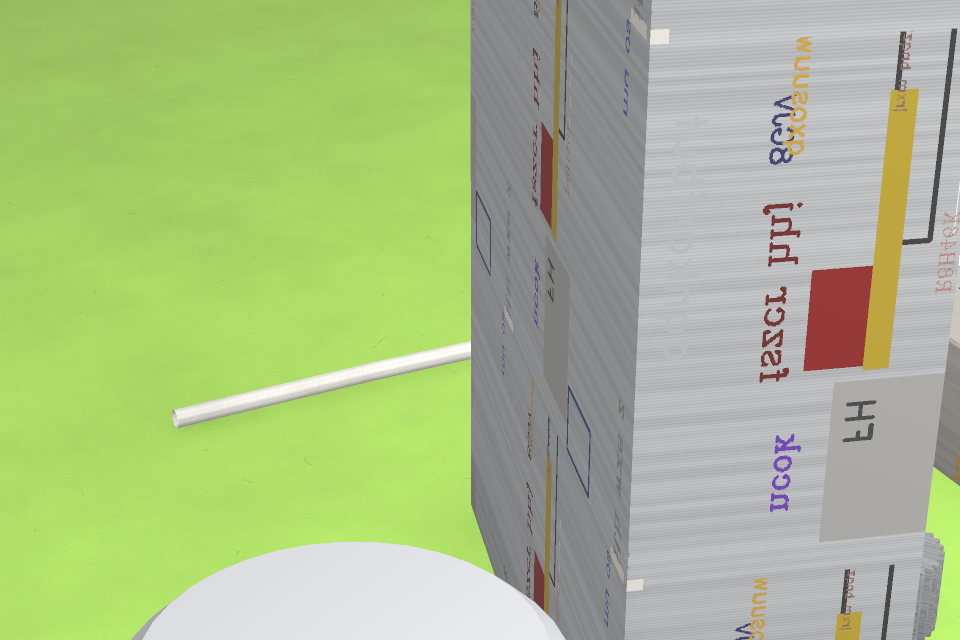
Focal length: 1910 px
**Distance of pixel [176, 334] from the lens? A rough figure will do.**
about 65 centimeters

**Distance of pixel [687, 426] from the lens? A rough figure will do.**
about 35 centimeters

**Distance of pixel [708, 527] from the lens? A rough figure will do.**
about 36 centimeters

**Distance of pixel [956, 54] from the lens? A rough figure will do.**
about 32 centimeters

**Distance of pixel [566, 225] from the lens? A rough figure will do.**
about 39 centimeters

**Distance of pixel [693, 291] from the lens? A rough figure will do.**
about 34 centimeters

